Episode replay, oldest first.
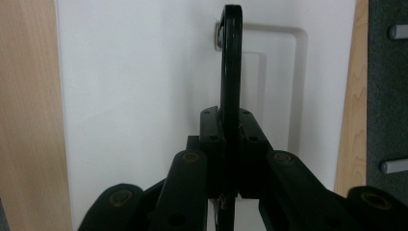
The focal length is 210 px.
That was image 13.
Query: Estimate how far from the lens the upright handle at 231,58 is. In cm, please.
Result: 8.6 centimeters
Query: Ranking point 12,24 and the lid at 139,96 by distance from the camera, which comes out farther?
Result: Point 12,24
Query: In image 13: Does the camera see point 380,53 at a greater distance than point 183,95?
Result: Yep
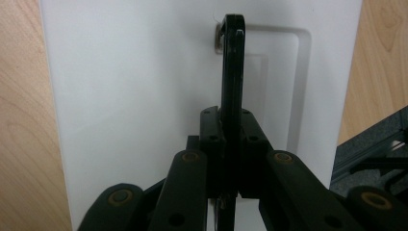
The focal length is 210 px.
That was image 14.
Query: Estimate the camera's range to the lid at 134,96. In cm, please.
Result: 13.7 centimeters
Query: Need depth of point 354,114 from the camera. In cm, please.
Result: 19.3 centimeters
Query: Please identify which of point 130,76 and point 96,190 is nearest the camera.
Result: Point 130,76
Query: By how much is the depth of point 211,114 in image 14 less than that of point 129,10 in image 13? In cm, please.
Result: 6.6 centimeters
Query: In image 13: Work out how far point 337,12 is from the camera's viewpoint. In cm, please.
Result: 18.5 centimeters
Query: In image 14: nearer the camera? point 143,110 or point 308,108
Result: Point 143,110
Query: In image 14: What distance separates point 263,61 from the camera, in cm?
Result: 16.2 centimeters
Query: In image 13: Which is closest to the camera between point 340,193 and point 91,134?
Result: Point 91,134
